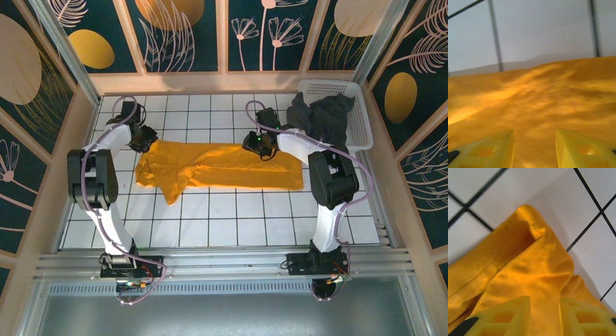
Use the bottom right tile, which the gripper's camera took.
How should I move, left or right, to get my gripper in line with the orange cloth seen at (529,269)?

left

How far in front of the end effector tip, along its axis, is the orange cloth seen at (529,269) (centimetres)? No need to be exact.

about 3 cm

